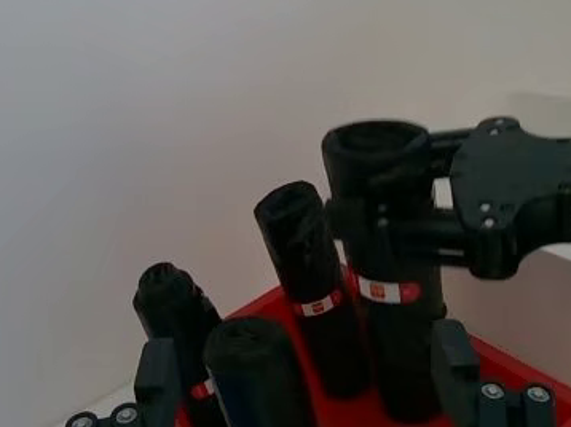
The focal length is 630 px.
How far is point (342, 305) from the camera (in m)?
0.422
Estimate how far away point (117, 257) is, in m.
0.513
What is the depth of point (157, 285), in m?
0.355
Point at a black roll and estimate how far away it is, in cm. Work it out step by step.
Pixel: (252, 364)
Edges: (226, 417), (307, 388)
Size in the image = sqrt((307 - 226)**2 + (417 - 388)**2) = 86 px
True size ~ 3.9 cm
Depth = focal length * true size / size in the image = 630 * 3.9 / 86 = 28.6 cm
